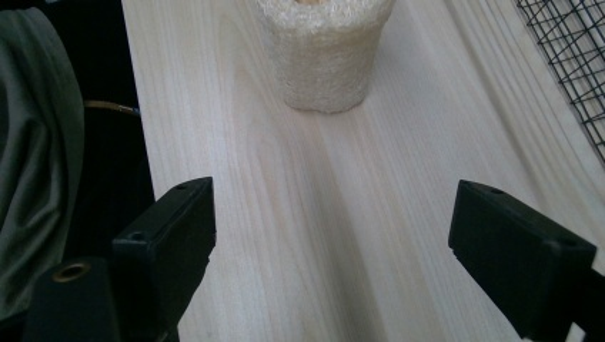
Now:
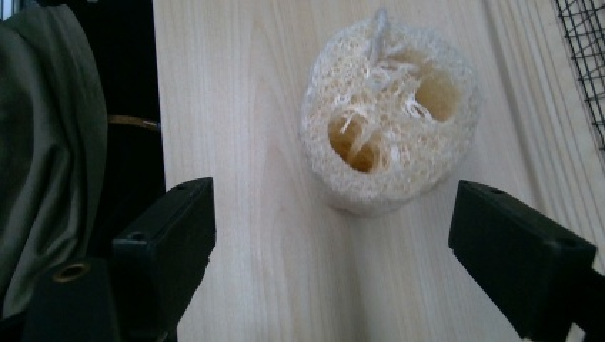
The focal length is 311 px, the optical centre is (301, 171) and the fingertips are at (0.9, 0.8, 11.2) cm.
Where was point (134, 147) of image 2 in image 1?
[112, 128]
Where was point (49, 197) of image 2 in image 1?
[28, 170]
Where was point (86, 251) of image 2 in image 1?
[69, 226]
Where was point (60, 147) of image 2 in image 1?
[36, 121]
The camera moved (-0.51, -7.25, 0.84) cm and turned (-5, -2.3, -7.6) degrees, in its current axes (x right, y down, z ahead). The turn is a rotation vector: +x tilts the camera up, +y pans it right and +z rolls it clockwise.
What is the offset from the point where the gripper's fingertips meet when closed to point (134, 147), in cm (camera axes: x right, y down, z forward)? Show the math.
In image 1: (112, 128)
Lens distortion: small
Without the rotation = (112, 128) rotated by (5, 2.3, 7.6) degrees = (134, 77)
Disparity in y = 77 − 147 = -70 px
Pixels from centre = 77 − 171 = -94 px
Depth = (focal length × move down − pixels from centre × move ahead) / disparity = (311 × (-7.25) − (-94) × 0.84) / (-70) = (-2254.75 − (-78.96)) / (-70) = -2175.79 / (-70) = 31.1 cm
Right of the camera = (x − centre x) × depth / focal length = (134 − 301) × 31.1 / 311 = -16.7 cm
Down from the camera = (y − centre y) × depth / focal length = (147 − 171) × 31.1 / 311 = -2.4 cm
Offset = (right, down, depth) − fingertips = (-16.7, -2.4, 31.1) − (0.9, 0.8, 11.2) = (-17.6, -3.2, 19.9) cm
Would the fingertips close on that exact spot? no
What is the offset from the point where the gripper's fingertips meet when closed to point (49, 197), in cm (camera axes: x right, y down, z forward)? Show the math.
In image 1: (28, 170)
Lens distortion: small
Without the rotation = (28, 170) rotated by (5, 2.3, 7.6) degrees = (51, 109)
Disparity in y = 109 − 197 = -88 px
Pixels from centre = 109 − 171 = -62 px
Depth = (focal length × move down − pixels from centre × move ahead) / disparity = (311 × (-7.25) − (-62) × 0.84) / (-88) = (-2254.75 − (-52.08)) / (-88) = -2202.67 / (-88) = 25.0 cm
Right of the camera ≈ -20.5 cm
Down from the camera ≈ 2.1 cm
Offset = (right, down, depth) − fingertips = (-20.5, 2.1, 25.0) − (0.9, 0.8, 11.2) = (-21.4, 1.3, 13.8) cm
Would the fingertips close on that exact spot? no
